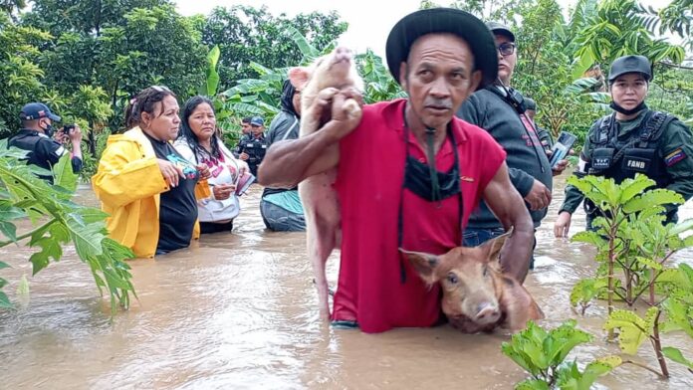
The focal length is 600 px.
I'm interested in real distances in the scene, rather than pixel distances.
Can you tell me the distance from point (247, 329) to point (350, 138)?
3.55 feet

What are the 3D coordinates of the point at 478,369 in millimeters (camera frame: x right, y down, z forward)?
(498, 659, 2279)

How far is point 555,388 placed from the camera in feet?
6.66

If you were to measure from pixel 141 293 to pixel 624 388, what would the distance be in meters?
2.86

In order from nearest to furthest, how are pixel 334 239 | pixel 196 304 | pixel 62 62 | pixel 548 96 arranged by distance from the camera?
pixel 334 239 < pixel 196 304 < pixel 62 62 < pixel 548 96

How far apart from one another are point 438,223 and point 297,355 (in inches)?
32.0

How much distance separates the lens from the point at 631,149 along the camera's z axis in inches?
194

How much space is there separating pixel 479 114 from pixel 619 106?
1838mm

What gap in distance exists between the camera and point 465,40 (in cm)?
249

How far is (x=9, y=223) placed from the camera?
9.00 feet

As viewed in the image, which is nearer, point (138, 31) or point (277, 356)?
point (277, 356)

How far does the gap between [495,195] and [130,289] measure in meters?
1.99

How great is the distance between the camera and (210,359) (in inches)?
97.3

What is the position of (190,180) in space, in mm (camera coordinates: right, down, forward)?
(-1411, -131, 5473)

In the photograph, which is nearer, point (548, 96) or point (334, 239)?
point (334, 239)

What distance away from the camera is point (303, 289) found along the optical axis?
3.96 m

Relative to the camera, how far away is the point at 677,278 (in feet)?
8.36

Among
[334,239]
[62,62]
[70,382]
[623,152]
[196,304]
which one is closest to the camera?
[70,382]

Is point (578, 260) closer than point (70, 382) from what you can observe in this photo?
No

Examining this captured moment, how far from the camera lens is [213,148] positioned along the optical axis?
6477 mm

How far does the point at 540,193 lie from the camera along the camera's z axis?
3.35 meters

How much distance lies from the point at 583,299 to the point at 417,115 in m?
1.29

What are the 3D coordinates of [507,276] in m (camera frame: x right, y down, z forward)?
(0.72, 0.36, 2.69)
